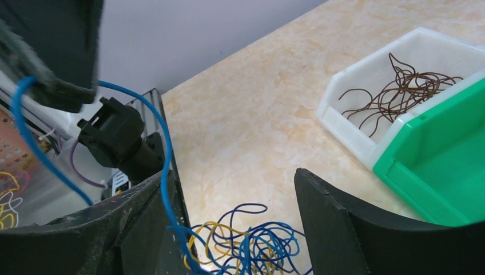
In which lateral direction, left or right, does the white bin located at (433, 51) sit relative to the gripper?
Right.
Along the approach axis only, how far from the fingertips to the white bin located at (433, 51)?
21.8 cm.
